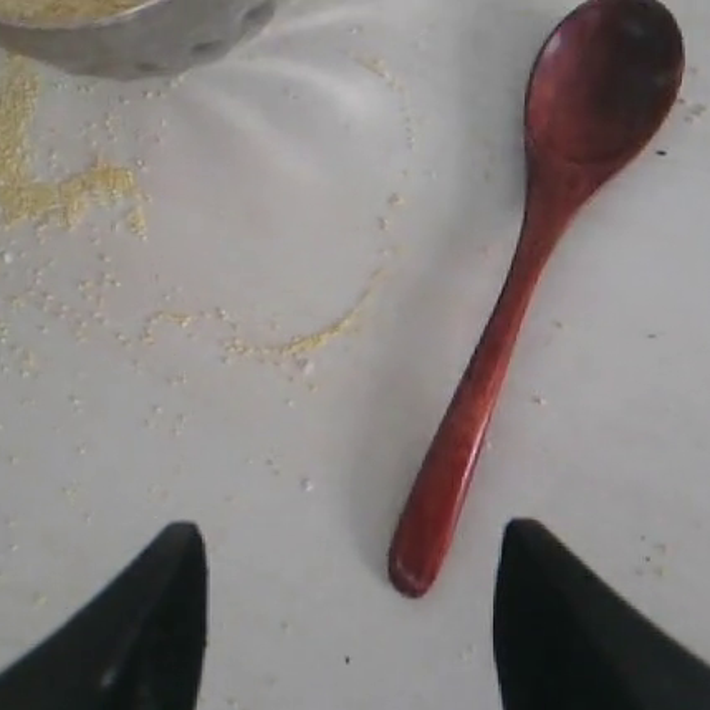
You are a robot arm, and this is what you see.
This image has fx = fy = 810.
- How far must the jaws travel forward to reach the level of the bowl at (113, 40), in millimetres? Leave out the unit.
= 133
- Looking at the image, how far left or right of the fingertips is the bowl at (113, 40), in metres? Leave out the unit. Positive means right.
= -0.062
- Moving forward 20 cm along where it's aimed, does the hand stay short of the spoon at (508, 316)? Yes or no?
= no
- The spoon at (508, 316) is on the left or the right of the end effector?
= right
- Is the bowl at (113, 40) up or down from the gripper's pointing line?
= up
